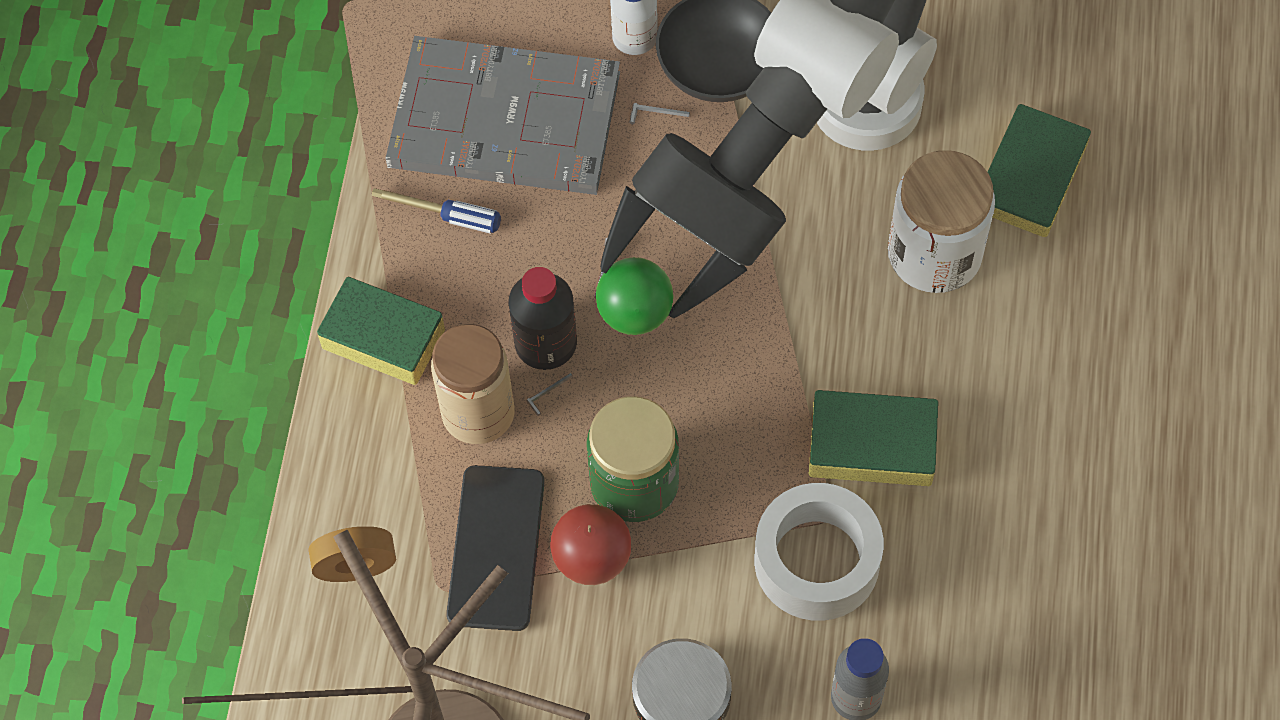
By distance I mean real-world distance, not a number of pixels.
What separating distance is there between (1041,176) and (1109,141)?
94mm

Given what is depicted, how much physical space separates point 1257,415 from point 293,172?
5.075ft

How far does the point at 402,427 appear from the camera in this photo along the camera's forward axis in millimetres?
2199

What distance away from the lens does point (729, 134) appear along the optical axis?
2019 millimetres

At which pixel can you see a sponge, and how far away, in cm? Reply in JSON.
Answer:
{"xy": [873, 438], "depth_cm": 214.6}

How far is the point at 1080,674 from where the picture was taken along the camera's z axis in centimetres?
208.8

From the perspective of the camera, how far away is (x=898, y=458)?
2.14 m

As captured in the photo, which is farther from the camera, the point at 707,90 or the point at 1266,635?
the point at 707,90

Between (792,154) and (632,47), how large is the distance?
0.19m

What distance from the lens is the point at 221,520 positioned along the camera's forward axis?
10.101 feet

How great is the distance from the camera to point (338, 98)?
334.8 cm

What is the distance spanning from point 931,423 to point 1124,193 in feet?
1.07

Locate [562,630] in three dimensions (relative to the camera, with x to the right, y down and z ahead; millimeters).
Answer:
(-68, 237, 2113)

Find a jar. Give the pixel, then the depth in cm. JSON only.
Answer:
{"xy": [941, 221], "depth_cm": 214.2}

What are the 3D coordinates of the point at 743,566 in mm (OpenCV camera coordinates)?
(92, 183, 2136)

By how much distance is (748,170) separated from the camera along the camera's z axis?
2013mm

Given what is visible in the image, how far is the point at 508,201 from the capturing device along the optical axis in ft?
7.53

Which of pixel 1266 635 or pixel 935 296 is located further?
pixel 935 296

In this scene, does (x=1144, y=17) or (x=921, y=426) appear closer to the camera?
(x=921, y=426)
